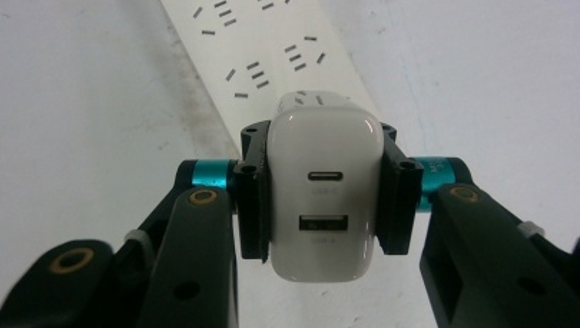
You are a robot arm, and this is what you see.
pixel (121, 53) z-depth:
0.203 m
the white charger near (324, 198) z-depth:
0.094 m
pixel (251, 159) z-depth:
0.088 m
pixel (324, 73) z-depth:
0.189 m
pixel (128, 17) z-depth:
0.206 m
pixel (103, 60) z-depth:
0.201 m
